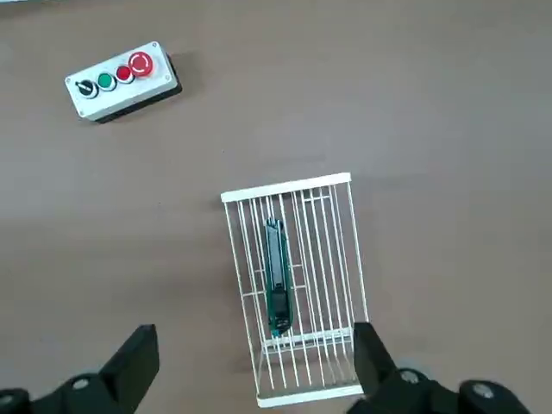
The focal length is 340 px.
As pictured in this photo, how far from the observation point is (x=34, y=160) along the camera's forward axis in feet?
2.043

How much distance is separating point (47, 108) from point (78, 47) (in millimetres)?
125

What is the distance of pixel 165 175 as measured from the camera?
0.623 meters

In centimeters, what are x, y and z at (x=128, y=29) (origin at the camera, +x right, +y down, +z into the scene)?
(-27.0, -32.6, 60.4)

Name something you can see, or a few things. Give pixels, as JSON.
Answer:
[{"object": "wire rack", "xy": [296, 400]}]

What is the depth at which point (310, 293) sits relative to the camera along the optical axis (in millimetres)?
633

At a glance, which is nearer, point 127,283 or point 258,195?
point 258,195

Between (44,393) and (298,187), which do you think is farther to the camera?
(44,393)

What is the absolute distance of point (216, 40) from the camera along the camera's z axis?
23.77 inches

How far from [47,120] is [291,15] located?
489mm

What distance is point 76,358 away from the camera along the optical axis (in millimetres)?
651

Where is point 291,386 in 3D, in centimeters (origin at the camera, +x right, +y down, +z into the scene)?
(2.7, 35.1, 65.3)

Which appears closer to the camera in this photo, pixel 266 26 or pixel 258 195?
pixel 258 195

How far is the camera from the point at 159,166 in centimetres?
62.2

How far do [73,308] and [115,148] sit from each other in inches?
12.61

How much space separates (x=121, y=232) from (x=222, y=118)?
0.944 feet

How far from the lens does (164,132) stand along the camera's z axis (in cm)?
61.7

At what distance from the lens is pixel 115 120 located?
61.7 cm
